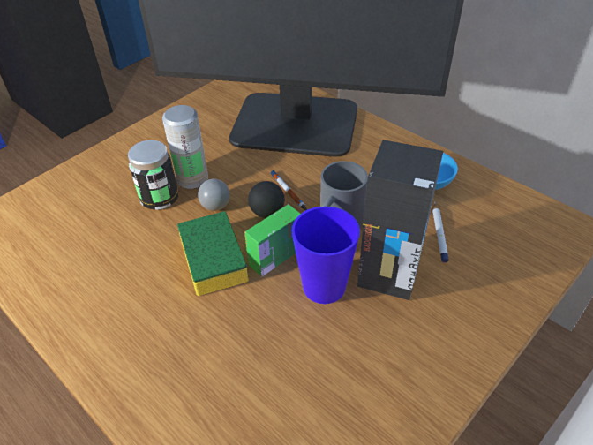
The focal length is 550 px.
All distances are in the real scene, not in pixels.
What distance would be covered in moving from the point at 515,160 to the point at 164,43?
2.644 feet

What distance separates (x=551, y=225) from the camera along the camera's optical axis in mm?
831

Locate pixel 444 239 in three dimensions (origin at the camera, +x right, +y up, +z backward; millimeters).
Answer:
(214, -25, -803)

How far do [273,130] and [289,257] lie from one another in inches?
11.77

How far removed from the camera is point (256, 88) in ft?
3.655

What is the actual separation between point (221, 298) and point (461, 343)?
0.316 meters

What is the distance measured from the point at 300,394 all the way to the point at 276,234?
21.0cm

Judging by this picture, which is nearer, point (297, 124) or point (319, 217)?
point (319, 217)

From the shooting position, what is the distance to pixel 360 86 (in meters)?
0.939

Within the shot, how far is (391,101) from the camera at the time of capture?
55.74 inches

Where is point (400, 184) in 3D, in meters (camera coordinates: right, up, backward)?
(0.114, 0.042, -0.606)

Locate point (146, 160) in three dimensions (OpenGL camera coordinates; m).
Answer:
(-0.223, 0.092, -0.805)

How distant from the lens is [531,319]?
2.351 feet

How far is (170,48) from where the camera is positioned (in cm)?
94.9

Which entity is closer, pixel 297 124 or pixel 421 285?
pixel 421 285

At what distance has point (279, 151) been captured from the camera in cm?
96.6

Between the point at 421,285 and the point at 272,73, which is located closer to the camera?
the point at 421,285

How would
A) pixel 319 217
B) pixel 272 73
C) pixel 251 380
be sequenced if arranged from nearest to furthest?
pixel 251 380
pixel 319 217
pixel 272 73

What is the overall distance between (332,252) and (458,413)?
0.253 meters

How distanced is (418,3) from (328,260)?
430mm

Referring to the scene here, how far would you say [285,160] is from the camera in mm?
952

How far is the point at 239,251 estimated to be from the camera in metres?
0.759

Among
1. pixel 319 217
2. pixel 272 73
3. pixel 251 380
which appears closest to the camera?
pixel 251 380
